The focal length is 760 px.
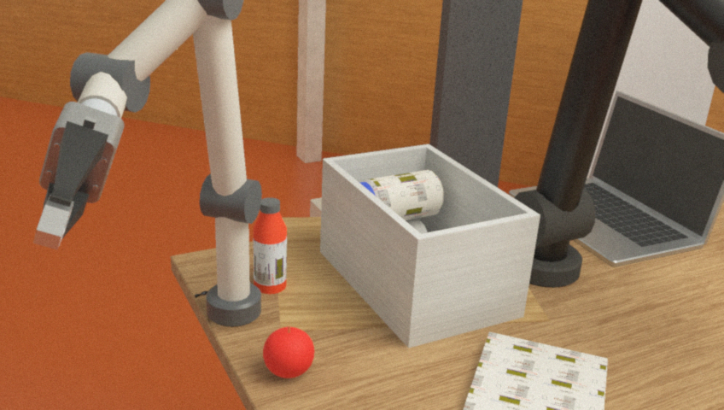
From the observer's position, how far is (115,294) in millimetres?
2822

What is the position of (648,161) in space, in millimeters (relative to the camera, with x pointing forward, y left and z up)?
(1483, -559, 84)

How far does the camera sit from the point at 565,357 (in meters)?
1.024

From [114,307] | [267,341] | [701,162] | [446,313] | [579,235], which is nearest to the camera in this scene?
[267,341]

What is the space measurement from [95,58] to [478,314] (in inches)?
24.26

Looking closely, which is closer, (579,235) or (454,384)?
(454,384)

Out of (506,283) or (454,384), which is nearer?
(454,384)

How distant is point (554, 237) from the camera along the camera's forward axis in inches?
46.87

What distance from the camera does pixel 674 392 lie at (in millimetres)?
995

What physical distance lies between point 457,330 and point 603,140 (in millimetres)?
701

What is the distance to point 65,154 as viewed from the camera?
0.673 metres

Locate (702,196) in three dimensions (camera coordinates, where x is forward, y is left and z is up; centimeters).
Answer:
(137.3, -61.5, 1.5)

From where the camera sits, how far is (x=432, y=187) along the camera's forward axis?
1.220 m

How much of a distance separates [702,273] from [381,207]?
0.605 meters

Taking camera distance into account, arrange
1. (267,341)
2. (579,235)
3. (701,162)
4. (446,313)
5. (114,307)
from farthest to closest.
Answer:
(114,307), (701,162), (579,235), (446,313), (267,341)

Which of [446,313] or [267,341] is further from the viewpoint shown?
[446,313]

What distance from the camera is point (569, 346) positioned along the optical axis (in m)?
1.078

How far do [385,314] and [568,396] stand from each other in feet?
0.930

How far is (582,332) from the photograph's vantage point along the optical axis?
3.645 ft

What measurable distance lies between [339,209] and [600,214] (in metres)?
0.560

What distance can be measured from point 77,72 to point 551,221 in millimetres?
715

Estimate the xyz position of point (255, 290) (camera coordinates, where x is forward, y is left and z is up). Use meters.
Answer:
(1.106, 0.155, -0.125)

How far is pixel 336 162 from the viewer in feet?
4.015
